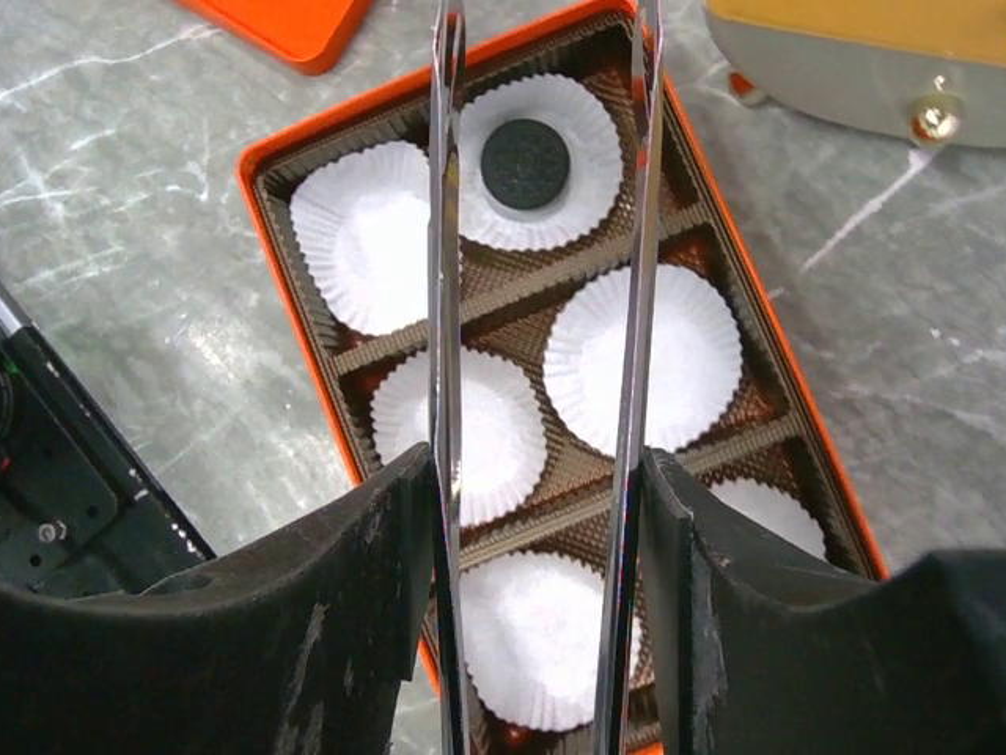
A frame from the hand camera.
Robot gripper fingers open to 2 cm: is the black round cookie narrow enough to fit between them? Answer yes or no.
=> no
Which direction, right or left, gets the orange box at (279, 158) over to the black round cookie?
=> right
